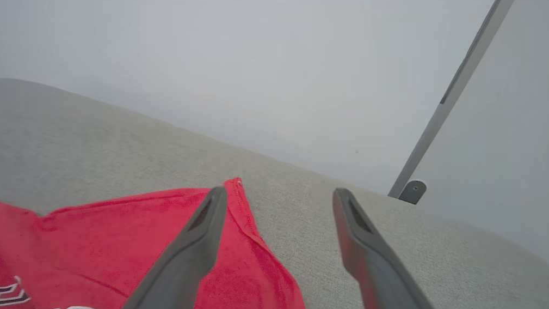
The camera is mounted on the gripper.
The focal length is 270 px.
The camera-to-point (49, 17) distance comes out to 658 millimeters.
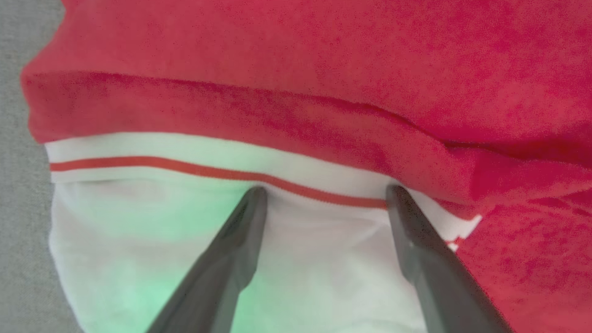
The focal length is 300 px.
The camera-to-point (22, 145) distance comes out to 142 millimeters.
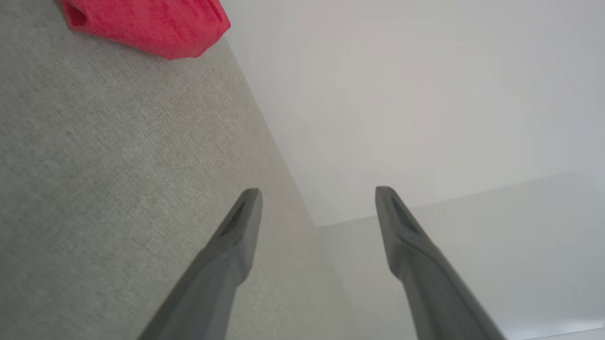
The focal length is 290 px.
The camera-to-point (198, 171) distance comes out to 253 millimeters.
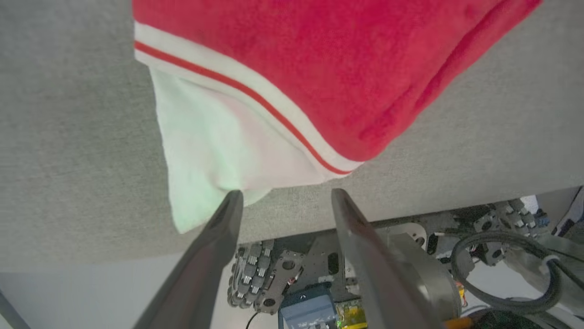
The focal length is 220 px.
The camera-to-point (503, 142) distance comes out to 160 millimeters.
